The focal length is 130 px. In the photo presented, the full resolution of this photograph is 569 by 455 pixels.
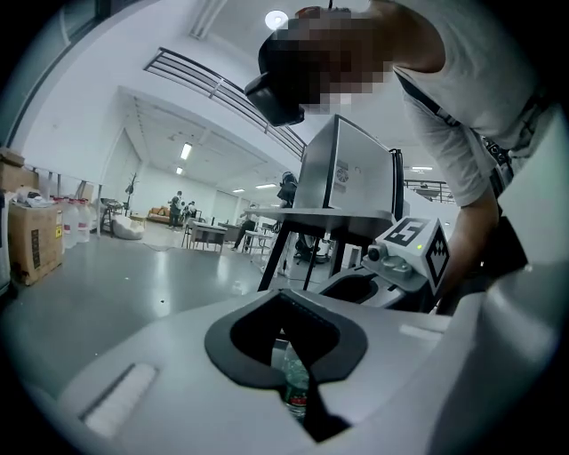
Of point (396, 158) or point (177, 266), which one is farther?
point (177, 266)

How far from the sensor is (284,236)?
0.660 metres

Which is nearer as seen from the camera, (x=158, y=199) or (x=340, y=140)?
(x=340, y=140)

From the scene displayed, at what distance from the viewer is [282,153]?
3406 mm

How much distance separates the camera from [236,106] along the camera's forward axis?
2.428m

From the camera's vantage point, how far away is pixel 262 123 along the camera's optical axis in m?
3.009

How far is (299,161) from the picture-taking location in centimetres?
395.8

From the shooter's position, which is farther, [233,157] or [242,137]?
[233,157]

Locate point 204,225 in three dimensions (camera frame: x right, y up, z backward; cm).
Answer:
(-142.3, -2.4, -234.9)

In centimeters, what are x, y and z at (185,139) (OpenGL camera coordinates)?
(-251.3, 226.1, -276.6)

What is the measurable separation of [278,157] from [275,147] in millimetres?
270

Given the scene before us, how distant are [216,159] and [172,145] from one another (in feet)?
5.165

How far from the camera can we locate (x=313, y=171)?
626 millimetres

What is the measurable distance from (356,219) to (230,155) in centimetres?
438.7

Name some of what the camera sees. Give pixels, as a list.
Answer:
- red-labelled bottle (296,389)
- box (36,244)
- floor (116,284)

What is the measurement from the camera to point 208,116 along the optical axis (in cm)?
194.0

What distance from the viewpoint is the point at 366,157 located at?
68.1 centimetres

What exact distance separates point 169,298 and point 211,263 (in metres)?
1.076
